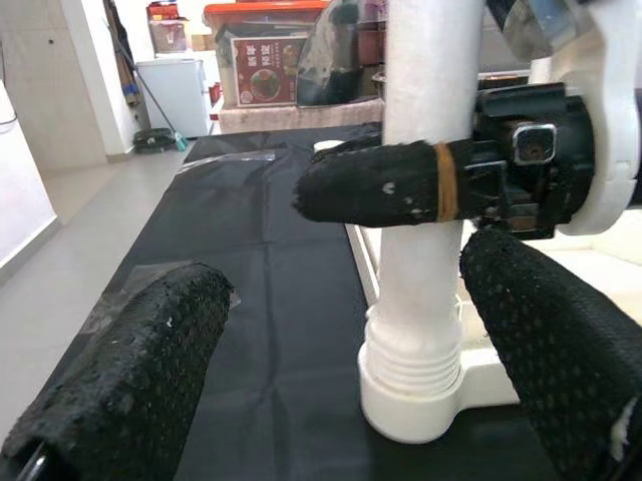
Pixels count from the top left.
Which has the lower depth value, the leg at <426, 89> or point <210, 141>? Reply in plain English.
The leg at <426, 89> is closer.
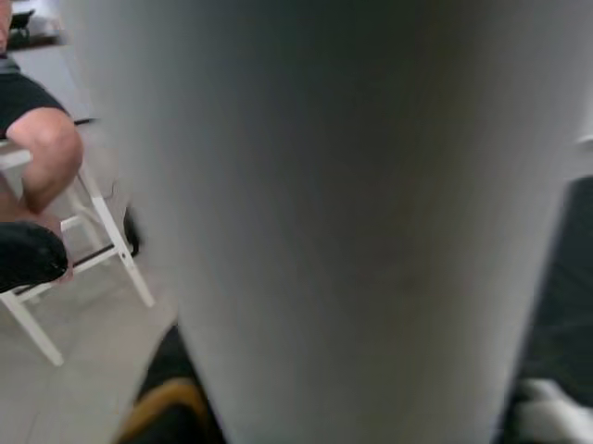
Which has the lower depth value, point <351, 245> or point <158, 351>? Reply in plain English.
Point <351, 245> is closer.
